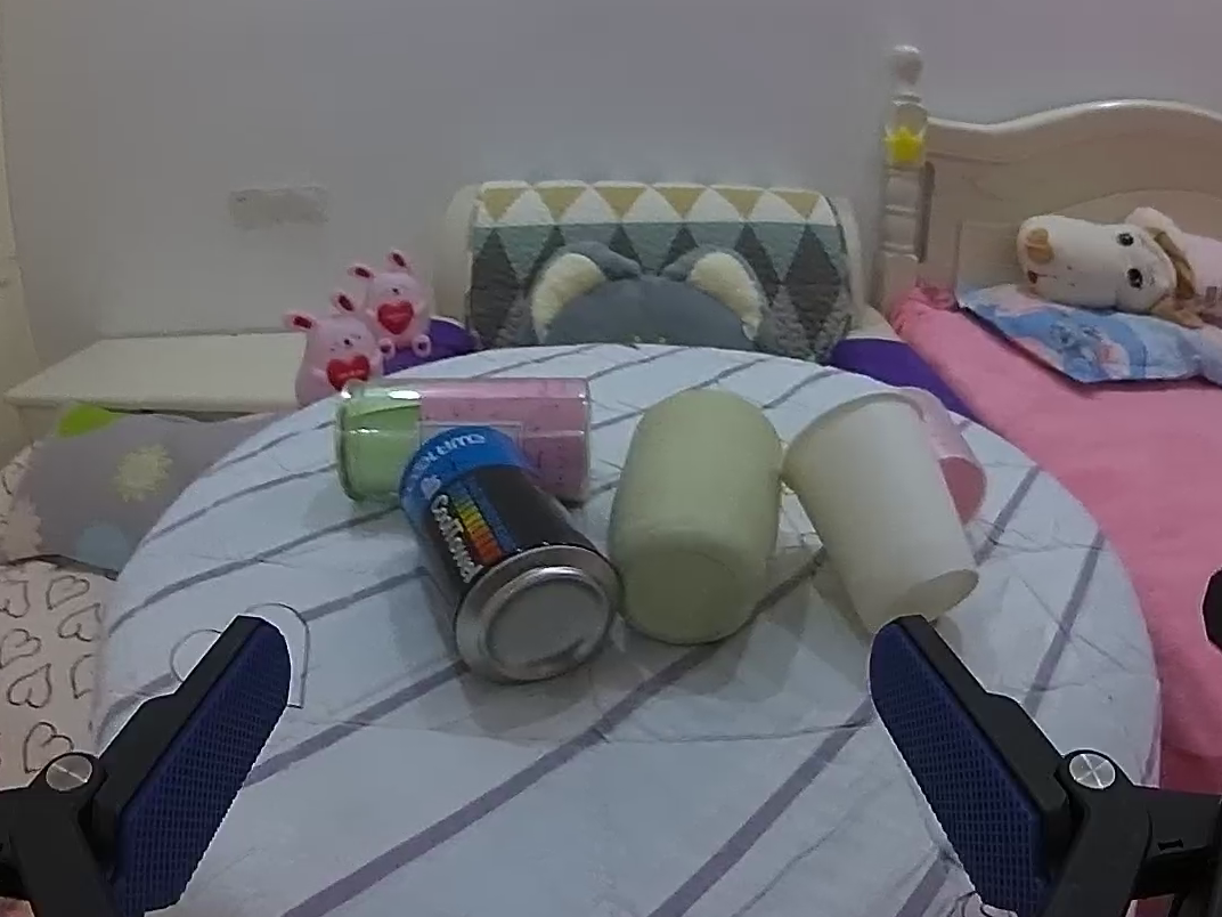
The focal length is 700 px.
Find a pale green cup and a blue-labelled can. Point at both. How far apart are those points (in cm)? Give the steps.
Pale green cup: pixel (694, 536), depth ~ 25.2 cm
Blue-labelled can: pixel (500, 559), depth ~ 23.5 cm
Offset in the image plane ~ 6.9 cm
Depth offset = 25.2 - 23.5 = 1.7 cm
Total distance = sqrt(offset in the image plane**2 + depth offset**2) = sqrt(6.9**2 + 1.7**2) = 7.1 cm
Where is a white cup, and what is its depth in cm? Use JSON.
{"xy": [877, 513], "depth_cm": 27.0}
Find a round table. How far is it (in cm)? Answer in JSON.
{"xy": [592, 810], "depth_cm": 19.8}
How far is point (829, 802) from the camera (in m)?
0.194
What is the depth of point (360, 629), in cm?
27.7
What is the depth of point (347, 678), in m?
0.250
